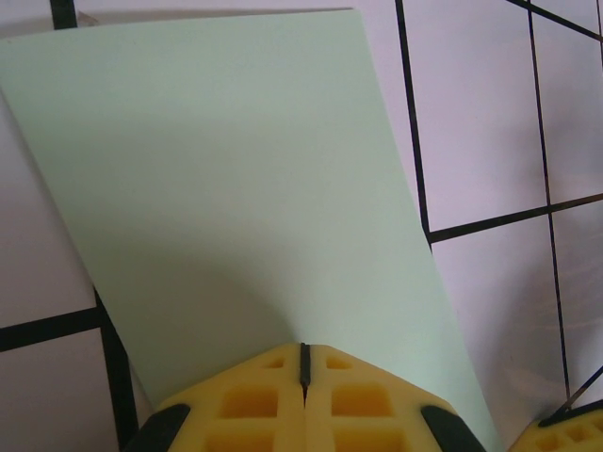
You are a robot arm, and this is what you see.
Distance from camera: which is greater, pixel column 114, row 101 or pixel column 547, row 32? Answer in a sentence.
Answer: The farther one is pixel column 547, row 32.
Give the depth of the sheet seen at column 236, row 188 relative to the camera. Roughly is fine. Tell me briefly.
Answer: Maybe 0.09 m.
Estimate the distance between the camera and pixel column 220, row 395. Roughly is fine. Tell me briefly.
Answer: 0.07 m, roughly.
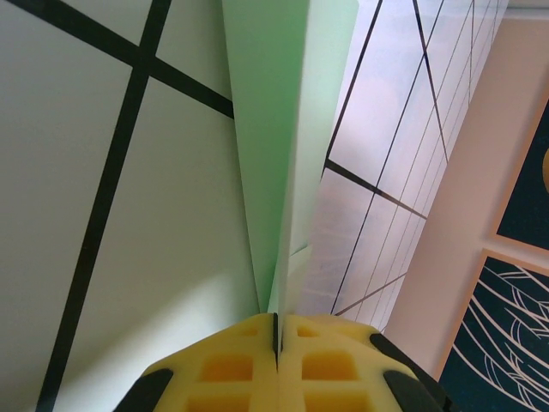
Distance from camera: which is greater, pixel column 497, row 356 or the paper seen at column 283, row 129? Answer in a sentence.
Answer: The farther one is pixel column 497, row 356.
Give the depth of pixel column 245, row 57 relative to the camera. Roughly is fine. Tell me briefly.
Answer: Maybe 0.08 m.
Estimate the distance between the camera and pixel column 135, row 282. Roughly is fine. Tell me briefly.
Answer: 0.08 m, roughly.
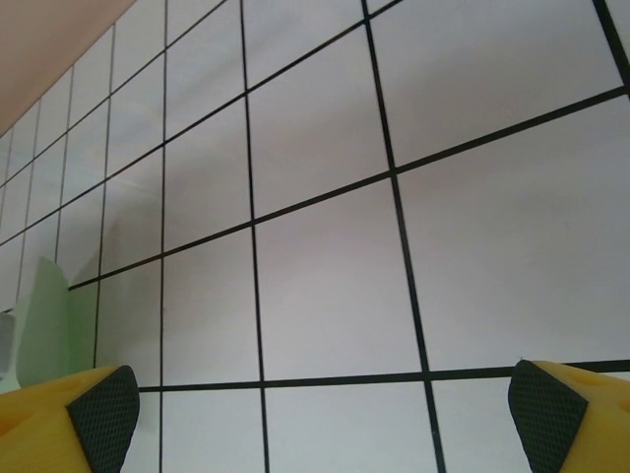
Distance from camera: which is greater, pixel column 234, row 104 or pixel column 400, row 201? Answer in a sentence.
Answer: The farther one is pixel column 234, row 104.
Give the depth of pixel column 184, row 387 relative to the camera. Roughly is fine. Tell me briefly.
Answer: Maybe 0.27 m.
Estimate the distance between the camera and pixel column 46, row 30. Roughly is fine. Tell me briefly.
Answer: 0.48 m, roughly.
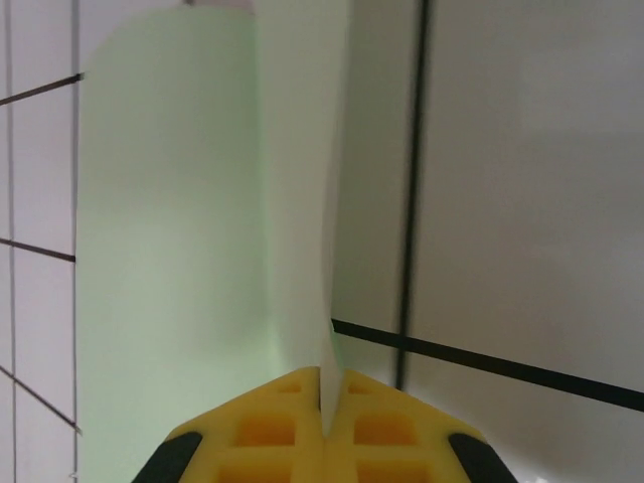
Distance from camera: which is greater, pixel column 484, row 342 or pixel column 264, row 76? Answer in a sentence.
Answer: The farther one is pixel column 264, row 76.
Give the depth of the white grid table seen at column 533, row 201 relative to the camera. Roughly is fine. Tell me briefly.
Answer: Maybe 0.09 m.
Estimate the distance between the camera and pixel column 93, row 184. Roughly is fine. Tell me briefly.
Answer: 0.21 m, roughly.
